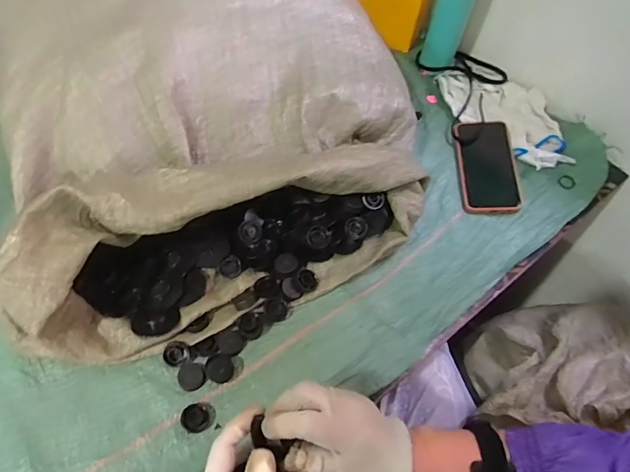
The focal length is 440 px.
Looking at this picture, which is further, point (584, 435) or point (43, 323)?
point (43, 323)

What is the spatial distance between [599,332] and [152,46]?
0.689 metres

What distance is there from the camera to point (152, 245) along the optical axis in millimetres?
522

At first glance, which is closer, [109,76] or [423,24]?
[109,76]

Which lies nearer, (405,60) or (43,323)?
(43,323)

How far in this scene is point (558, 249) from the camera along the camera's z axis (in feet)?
2.606

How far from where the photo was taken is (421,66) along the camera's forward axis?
2.591 feet

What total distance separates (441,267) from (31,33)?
550 mm

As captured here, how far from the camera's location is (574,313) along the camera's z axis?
2.073ft

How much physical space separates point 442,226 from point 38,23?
54.2 centimetres

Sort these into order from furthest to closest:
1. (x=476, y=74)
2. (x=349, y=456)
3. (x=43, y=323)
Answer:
(x=476, y=74)
(x=43, y=323)
(x=349, y=456)

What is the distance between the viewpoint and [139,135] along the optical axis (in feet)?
1.631

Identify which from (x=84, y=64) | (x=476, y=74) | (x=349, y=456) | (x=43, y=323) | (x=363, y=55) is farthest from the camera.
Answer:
(x=476, y=74)

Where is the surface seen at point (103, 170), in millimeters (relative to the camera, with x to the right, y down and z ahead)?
(-238, -74, 489)

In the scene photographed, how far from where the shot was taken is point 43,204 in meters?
0.424

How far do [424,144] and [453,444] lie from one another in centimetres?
44.7

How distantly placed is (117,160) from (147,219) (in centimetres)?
9.3

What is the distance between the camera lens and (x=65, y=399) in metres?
0.449

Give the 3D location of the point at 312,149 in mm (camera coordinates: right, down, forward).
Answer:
(-3, -107, 541)

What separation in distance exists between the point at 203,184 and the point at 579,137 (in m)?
0.547

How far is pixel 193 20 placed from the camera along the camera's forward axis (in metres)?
0.505

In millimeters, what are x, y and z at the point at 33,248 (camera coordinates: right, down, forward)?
(-271, 12, 416)

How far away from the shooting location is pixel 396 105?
22.66 inches
